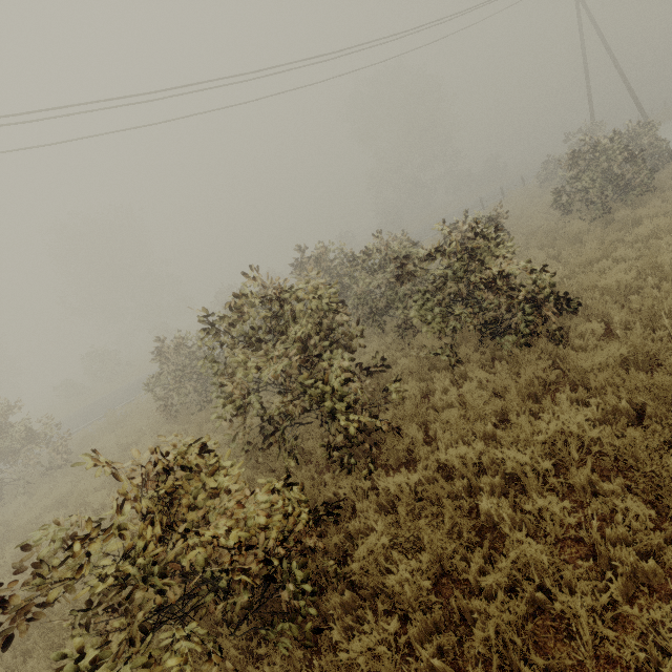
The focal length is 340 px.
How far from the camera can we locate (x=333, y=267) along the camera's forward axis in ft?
41.0

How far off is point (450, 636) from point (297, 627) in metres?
1.43

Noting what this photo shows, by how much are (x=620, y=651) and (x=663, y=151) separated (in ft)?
62.2

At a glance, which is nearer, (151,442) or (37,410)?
(151,442)

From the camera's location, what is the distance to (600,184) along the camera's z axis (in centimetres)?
1150

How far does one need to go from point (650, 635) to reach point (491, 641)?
1.22 meters

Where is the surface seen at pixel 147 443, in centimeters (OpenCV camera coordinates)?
(-602, 344, 1073)

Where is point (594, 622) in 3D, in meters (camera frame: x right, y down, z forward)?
(2.19, 2.42, 2.85)

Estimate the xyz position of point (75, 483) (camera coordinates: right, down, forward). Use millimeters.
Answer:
(-8209, 4641, 10570)

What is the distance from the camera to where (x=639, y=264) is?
23.9ft

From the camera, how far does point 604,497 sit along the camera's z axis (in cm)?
389

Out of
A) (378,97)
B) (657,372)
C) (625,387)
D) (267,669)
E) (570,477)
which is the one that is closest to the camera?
(267,669)

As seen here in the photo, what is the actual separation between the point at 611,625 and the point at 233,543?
3.34 metres

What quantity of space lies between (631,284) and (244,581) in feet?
29.3

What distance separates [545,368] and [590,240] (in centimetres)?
664

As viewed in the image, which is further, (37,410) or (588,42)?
(588,42)

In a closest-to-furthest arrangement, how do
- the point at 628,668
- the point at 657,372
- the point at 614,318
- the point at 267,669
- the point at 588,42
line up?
the point at 628,668 → the point at 267,669 → the point at 657,372 → the point at 614,318 → the point at 588,42

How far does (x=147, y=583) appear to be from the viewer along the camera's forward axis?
2541mm

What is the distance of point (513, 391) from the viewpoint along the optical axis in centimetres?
531

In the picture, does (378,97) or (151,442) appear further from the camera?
(378,97)
